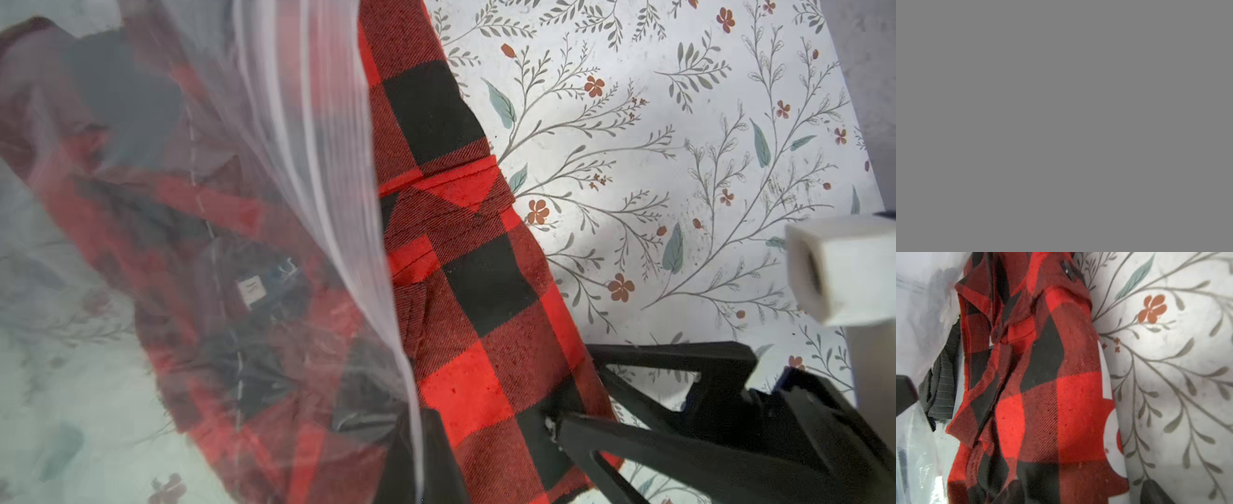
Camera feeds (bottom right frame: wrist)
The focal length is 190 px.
(1) How far ahead of the fingertips is the folded shirt at (1048,408), measured along the gripper's pointing direction, in centimetres? Just the number.
Solution: 1.9
(2) What would it take, sideways and vertically, for the arm to point at the folded shirt at (1048,408), in centimetres? Just the number. Use signs: + is left and up.
Solution: 1.8, 3.4
